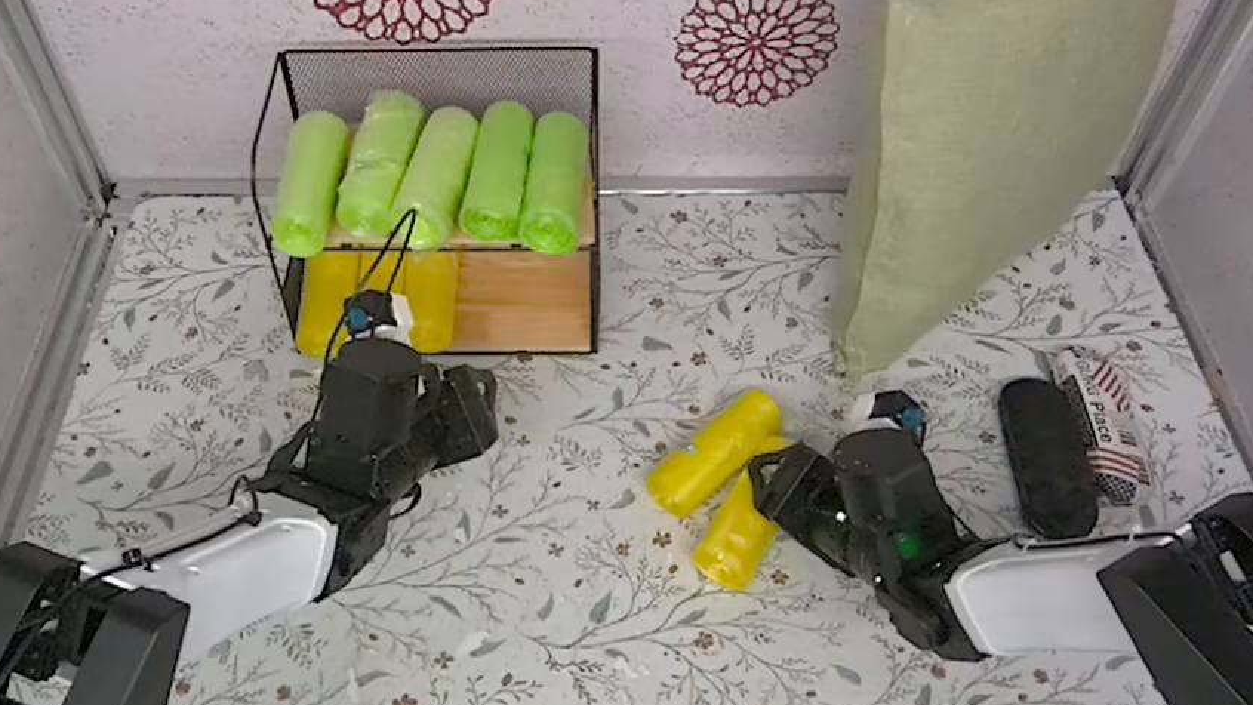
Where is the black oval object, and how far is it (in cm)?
(1049, 450), 99.8 cm
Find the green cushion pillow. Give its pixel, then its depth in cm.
(1003, 86), 86.2 cm
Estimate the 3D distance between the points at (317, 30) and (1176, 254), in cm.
96.7
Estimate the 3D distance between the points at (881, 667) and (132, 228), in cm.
87.8
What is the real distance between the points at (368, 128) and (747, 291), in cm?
42.5
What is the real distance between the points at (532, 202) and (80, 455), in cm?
48.7
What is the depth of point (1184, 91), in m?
1.159
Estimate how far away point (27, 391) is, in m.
1.127
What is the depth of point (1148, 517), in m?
0.981
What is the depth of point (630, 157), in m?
1.268
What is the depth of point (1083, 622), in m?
0.594
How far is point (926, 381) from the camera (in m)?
1.076
